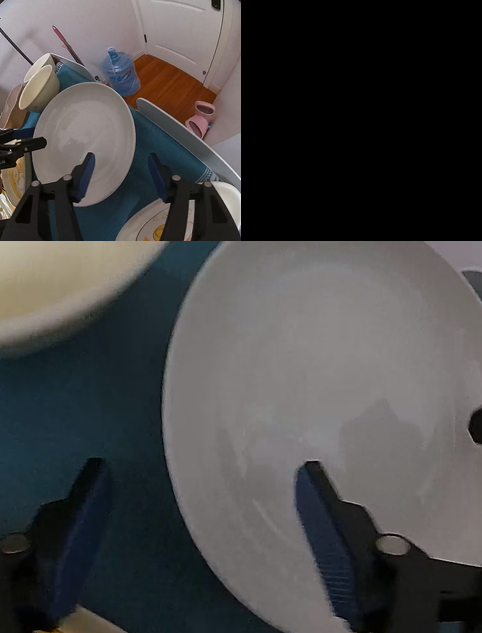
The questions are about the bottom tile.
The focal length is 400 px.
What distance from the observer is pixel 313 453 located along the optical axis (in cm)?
15.1

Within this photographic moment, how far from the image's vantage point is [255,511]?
13.7cm

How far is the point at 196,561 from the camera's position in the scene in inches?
5.28

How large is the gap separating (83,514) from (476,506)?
0.163 metres

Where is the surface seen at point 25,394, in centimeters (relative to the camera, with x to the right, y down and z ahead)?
(-7.1, -1.2, 11.8)

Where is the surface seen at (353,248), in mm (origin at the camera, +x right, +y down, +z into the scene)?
(48, -75, 145)

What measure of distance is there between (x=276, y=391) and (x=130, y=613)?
95 millimetres

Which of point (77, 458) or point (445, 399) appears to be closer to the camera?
point (77, 458)

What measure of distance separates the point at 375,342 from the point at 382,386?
0.019 meters

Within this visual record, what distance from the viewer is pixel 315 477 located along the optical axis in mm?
103

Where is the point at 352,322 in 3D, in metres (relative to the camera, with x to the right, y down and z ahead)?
(0.047, -0.046, 0.156)

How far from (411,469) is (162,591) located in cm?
11.3

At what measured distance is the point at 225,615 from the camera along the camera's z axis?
0.135 meters

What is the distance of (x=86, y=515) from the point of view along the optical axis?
0.289 ft

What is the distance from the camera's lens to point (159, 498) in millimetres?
132

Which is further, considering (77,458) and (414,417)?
(414,417)

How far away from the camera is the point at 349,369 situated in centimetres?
15.7

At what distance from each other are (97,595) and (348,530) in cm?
8.5

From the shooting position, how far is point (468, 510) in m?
0.159

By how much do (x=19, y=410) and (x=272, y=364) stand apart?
9.1 cm
